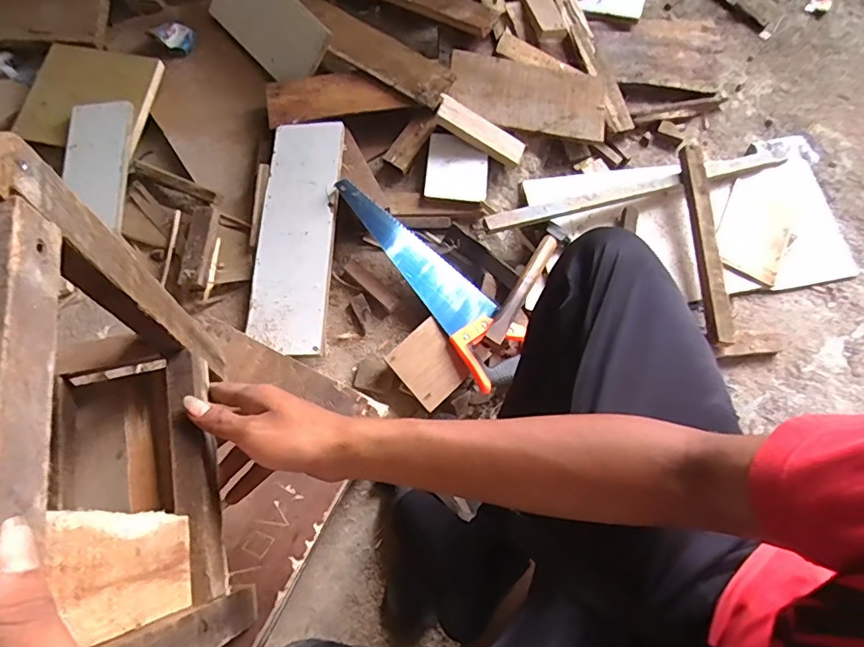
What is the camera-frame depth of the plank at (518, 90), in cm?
91.5
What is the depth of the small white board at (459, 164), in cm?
87.4
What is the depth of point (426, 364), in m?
0.75
